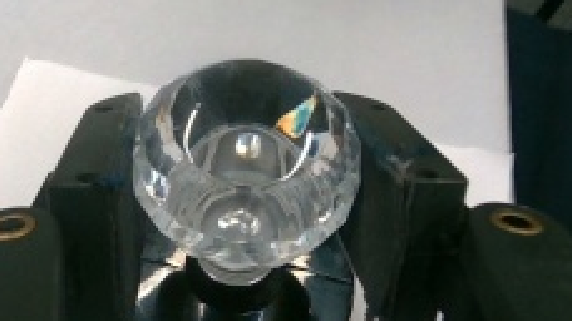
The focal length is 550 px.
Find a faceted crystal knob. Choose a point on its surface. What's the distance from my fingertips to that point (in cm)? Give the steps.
Where the fingertips would meet: pixel (233, 152), depth ≈ 10.8 cm
Faceted crystal knob: pixel (247, 144), depth ≈ 8.3 cm
Ahead = object depth − fingertip depth = 8.3 − 10.8 = -2.5 cm
Right of the fingertips ≈ 0.1 cm
Down from the fingertips ≈ 0.0 cm
Total distance = √(ahead² + right² + down²) = √((-2.5)² + 0.1² + 0.0²) = 2.5 cm
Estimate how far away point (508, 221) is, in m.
0.08
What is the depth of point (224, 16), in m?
0.18
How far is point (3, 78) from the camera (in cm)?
17.0
